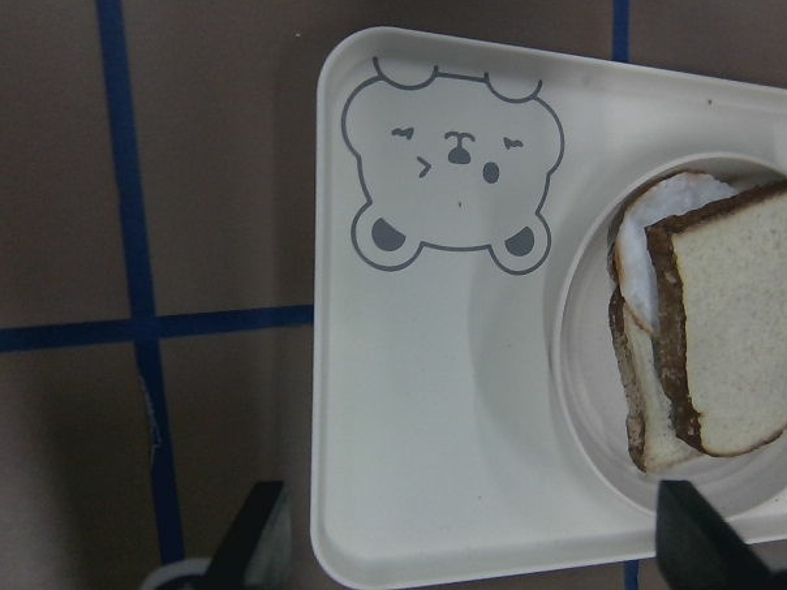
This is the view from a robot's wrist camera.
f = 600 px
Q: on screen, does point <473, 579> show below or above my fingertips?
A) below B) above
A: A
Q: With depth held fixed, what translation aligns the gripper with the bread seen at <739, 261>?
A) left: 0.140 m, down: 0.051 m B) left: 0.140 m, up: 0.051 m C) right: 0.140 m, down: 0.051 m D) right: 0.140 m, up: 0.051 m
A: D
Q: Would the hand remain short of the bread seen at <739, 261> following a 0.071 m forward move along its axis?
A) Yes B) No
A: A
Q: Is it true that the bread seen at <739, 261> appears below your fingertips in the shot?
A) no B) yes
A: A
